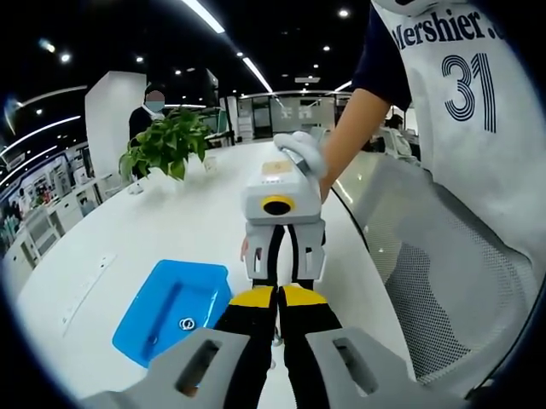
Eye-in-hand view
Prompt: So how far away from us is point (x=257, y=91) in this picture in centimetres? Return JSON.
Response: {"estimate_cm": 484.7}

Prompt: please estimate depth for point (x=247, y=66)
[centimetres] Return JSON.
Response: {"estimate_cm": 340.4}

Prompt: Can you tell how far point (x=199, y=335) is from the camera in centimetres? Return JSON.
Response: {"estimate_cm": 5.0}

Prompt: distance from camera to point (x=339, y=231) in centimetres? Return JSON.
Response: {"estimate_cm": 35.8}

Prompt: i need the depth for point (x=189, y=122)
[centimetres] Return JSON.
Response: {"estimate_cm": 59.7}

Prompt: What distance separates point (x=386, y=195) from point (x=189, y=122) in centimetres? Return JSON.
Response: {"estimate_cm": 70.0}

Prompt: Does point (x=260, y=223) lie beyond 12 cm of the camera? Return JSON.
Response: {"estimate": true}

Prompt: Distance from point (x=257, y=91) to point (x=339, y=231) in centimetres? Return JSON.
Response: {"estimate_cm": 583.4}

